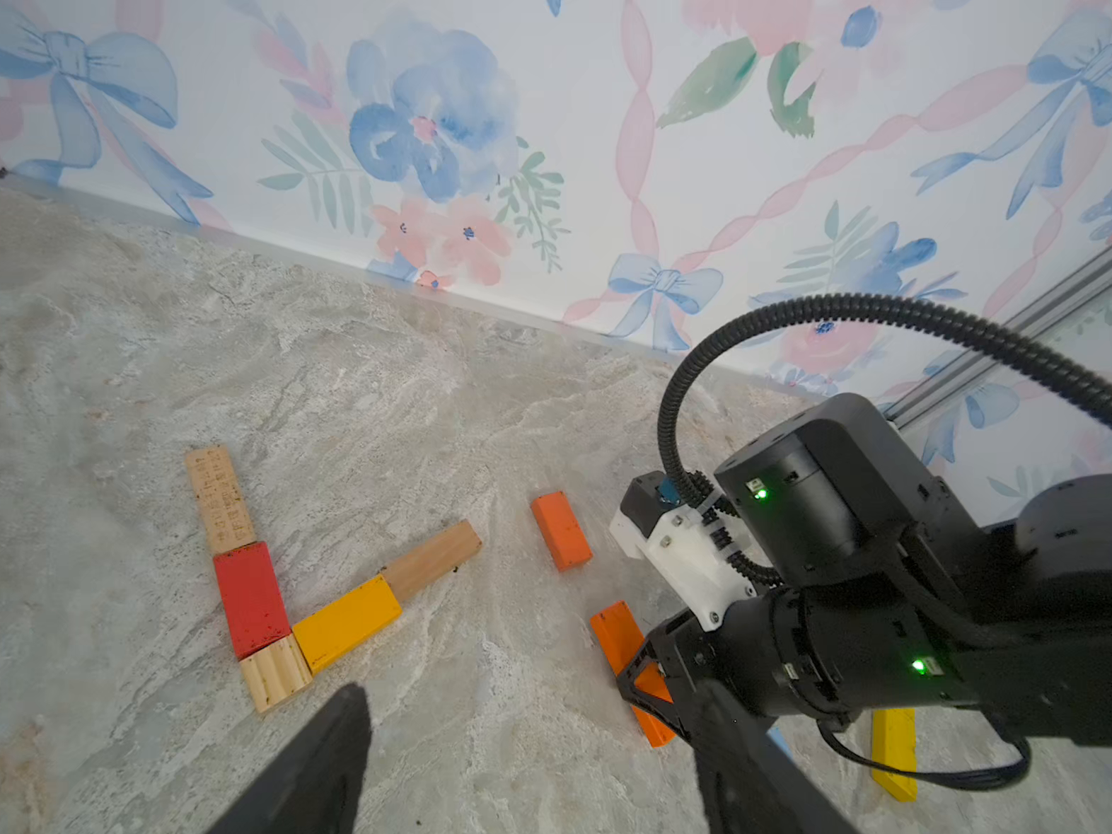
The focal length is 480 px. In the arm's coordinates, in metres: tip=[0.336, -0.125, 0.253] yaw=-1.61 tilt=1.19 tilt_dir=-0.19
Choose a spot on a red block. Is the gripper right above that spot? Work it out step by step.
Red block: pixel (250, 600)
Going straight down, the gripper lands at: (381, 799)
Error right in the image ≈ -0.096 m
Error up in the image ≈ 0.087 m
Image right, in the arm's axes = (cos(yaw), sin(yaw)) = (cos(-1.61), sin(-1.61)) = (-0.039, -0.999)
Image up, in the arm's axes = (-sin(yaw), cos(yaw)) = (0.999, -0.039)
Move = error right × image right + error up × image up = -0.096 × (-0.039, -0.999) + 0.087 × (0.999, -0.039) = (0.091, 0.093) m
Target = tip + move = (0.336, -0.125) + (0.091, 0.093) = (0.427, -0.032) m
Distance to move = √(0.091² + 0.093²) = 0.130 m
Lined up (within 0.02 m)? 0.130 ≥ 0.02, so no
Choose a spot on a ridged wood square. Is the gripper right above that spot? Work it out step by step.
Ridged wood square: pixel (276, 672)
Going straight down, the gripper lands at: (381, 799)
Error right in the image ≈ -0.071 m
Error up in the image ≈ 0.052 m
Image right, in the arm's axes = (cos(yaw), sin(yaw)) = (cos(-1.61), sin(-1.61)) = (-0.039, -0.999)
Image up, in the arm's axes = (-sin(yaw), cos(yaw)) = (0.999, -0.039)
Move = error right × image right + error up × image up = -0.071 × (-0.039, -0.999) + 0.052 × (0.999, -0.039) = (0.055, 0.069) m
Target = tip + move = (0.336, -0.125) + (0.055, 0.069) = (0.391, -0.056) m
Distance to move = √(0.055² + 0.069²) = 0.088 m
Lined up (within 0.02 m)? 0.088 ≥ 0.02, so no
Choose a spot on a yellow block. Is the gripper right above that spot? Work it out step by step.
Yellow block: pixel (347, 623)
Going straight down, the gripper lands at: (381, 799)
Error right in the image ≈ -0.039 m
Error up in the image ≈ 0.083 m
Image right, in the arm's axes = (cos(yaw), sin(yaw)) = (cos(-1.61), sin(-1.61)) = (-0.039, -0.999)
Image up, in the arm's axes = (-sin(yaw), cos(yaw)) = (0.999, -0.039)
Move = error right × image right + error up × image up = -0.039 × (-0.039, -0.999) + 0.083 × (0.999, -0.039) = (0.084, 0.036) m
Target = tip + move = (0.336, -0.125) + (0.084, 0.036) = (0.420, -0.089) m
Distance to move = √(0.084² + 0.036²) = 0.091 m
Lined up (within 0.02 m)? 0.091 ≥ 0.02, so no
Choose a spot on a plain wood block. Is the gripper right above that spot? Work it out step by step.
Plain wood block: pixel (430, 549)
Going straight down, the gripper lands at: (381, 799)
Error right in the image ≈ 0.006 m
Error up in the image ≈ 0.137 m
Image right, in the arm's axes = (cos(yaw), sin(yaw)) = (cos(-1.61), sin(-1.61)) = (-0.039, -0.999)
Image up, in the arm's axes = (-sin(yaw), cos(yaw)) = (0.999, -0.039)
Move = error right × image right + error up × image up = 0.006 × (-0.039, -0.999) + 0.137 × (0.999, -0.039) = (0.137, -0.011) m
Target = tip + move = (0.336, -0.125) + (0.137, -0.011) = (0.473, -0.136) m
Distance to move = √(0.137² + (-0.011)²) = 0.137 m
Lined up (within 0.02 m)? 0.137 ≥ 0.02, so no
